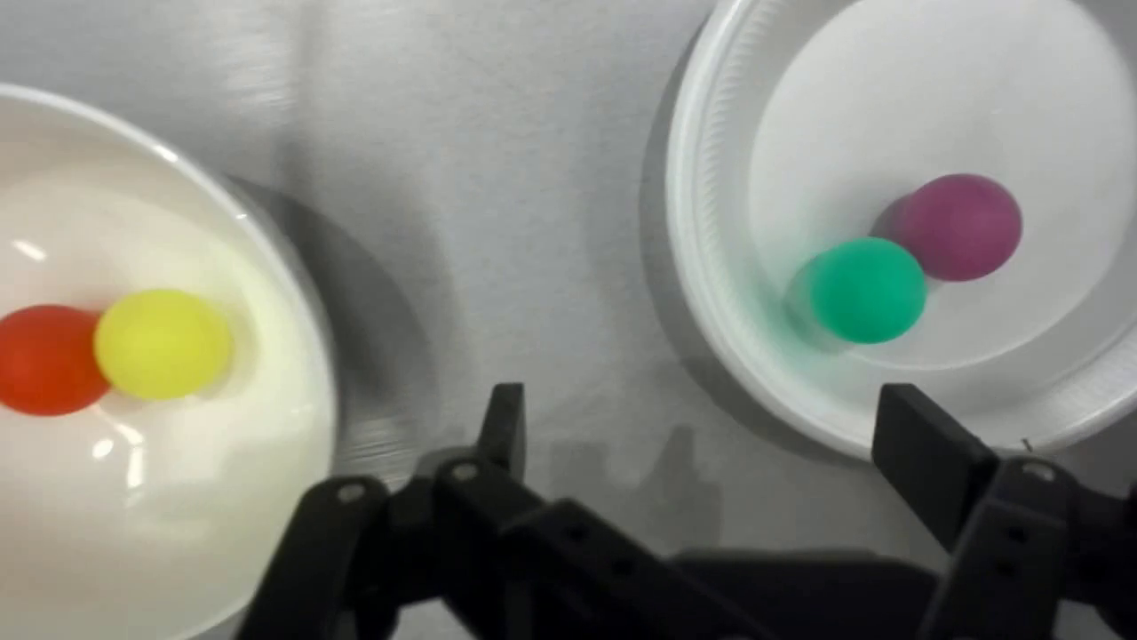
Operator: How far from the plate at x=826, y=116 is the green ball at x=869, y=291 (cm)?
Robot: I'd say 7.1 centimeters.
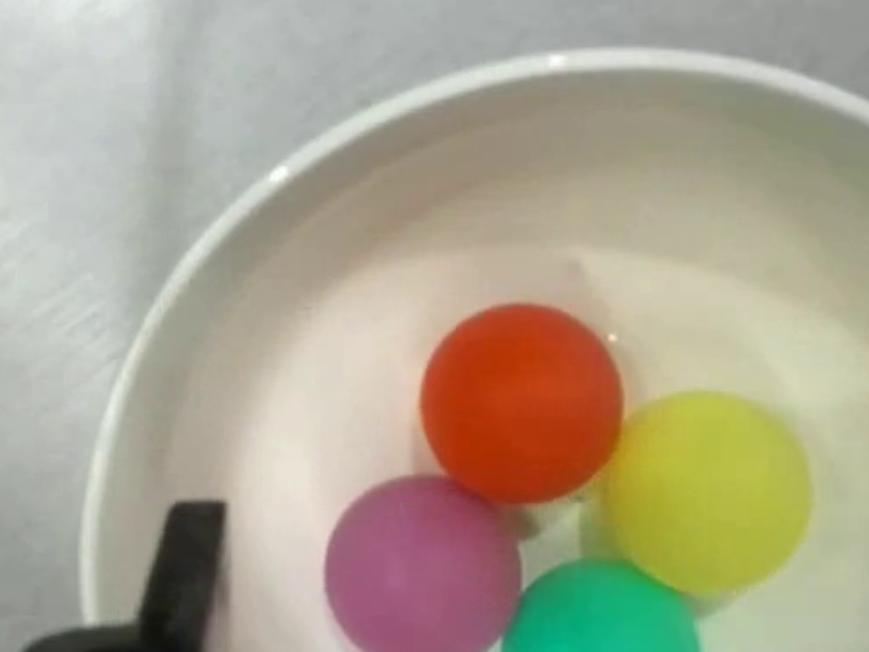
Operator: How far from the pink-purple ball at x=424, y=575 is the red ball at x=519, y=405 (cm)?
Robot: I'd say 3.7 centimeters.
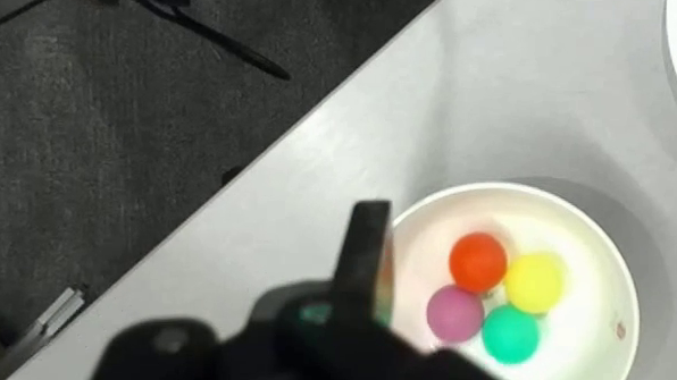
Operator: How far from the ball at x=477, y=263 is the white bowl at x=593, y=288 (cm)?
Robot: I'd say 7.8 centimeters.
